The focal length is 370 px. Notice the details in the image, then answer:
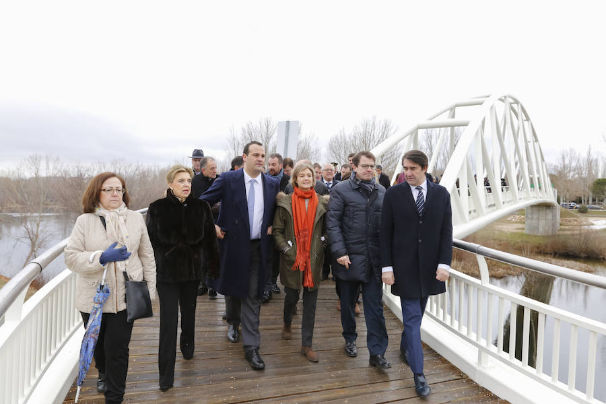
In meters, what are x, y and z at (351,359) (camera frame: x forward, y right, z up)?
(3.40, 0.45, -1.46)

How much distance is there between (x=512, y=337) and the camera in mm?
2783

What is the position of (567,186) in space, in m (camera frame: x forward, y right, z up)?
(52.06, 37.79, 2.26)

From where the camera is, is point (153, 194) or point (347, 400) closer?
point (347, 400)

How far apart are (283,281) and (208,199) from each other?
1038mm

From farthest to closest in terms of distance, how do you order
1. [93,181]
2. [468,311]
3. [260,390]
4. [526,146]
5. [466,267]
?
[526,146] → [466,267] → [468,311] → [260,390] → [93,181]

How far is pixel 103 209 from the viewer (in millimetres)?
2381

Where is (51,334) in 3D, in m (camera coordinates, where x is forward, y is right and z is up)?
(2.69, -1.85, -0.98)

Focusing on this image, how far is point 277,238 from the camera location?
3.36m

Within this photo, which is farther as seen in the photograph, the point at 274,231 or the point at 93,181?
the point at 274,231

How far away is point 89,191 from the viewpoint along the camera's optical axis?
2348 millimetres

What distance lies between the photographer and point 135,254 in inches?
98.6

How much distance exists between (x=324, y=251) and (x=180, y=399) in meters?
1.69

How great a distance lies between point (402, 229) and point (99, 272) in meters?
2.20

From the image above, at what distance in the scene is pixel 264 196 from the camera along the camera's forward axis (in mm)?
3439

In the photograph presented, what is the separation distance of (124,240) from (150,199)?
3742cm

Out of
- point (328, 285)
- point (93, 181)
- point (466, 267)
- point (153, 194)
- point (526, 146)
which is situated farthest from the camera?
point (153, 194)

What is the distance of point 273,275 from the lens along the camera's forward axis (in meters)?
4.19

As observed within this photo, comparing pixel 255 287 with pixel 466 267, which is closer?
pixel 255 287

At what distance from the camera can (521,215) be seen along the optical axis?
137 ft

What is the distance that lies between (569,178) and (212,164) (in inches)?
2706

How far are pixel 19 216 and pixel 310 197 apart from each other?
36182mm

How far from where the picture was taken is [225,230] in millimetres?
3385
